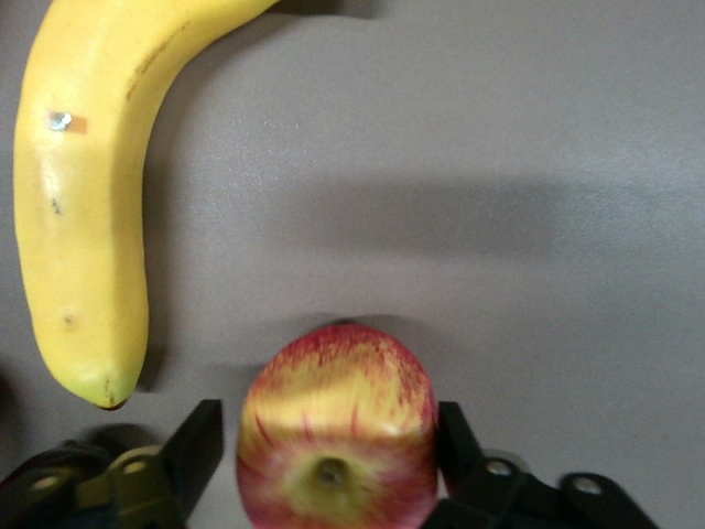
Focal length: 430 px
Input: At which pixel can you see an apple, and how far away, in millimeters?
Output: (336, 423), 120 millimetres
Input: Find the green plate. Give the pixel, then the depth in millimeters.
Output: I can't find the green plate in this picture.
